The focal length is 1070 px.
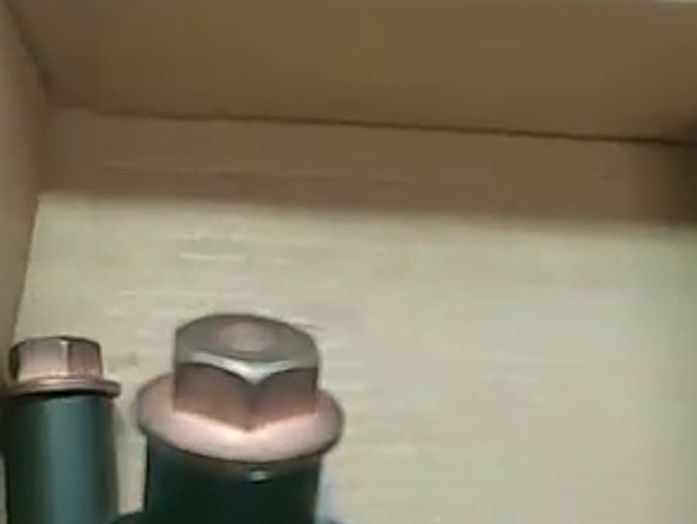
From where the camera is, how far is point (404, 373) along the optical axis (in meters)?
0.19

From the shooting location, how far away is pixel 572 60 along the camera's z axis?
0.18 meters

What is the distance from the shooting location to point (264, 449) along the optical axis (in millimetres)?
100

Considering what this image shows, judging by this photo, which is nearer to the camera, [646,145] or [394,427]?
[394,427]

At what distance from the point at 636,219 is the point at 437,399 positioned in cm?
5.2

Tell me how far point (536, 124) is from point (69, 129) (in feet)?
0.28

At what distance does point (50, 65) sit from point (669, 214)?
0.12m

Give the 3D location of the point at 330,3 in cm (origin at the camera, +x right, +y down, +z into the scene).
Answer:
(-0.3, -3.9, 16.5)

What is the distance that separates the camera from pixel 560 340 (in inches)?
7.74

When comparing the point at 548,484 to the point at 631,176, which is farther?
the point at 631,176

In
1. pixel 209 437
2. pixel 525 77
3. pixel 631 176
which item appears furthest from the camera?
pixel 631 176

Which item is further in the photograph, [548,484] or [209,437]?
[548,484]

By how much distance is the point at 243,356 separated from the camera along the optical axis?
101 mm

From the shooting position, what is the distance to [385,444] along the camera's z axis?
187 mm

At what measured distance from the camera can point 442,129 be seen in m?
0.21

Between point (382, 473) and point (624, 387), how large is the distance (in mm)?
47

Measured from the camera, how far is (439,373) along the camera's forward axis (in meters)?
0.19

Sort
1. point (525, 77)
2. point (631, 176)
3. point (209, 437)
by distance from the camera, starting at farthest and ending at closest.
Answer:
point (631, 176) → point (525, 77) → point (209, 437)

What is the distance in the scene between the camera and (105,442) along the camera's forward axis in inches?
6.62

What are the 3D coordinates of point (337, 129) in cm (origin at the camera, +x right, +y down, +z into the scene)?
(-0.2, -2.5, 20.4)

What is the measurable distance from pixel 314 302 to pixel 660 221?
67 millimetres

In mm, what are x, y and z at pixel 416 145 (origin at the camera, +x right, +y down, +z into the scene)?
(13, -22, 205)
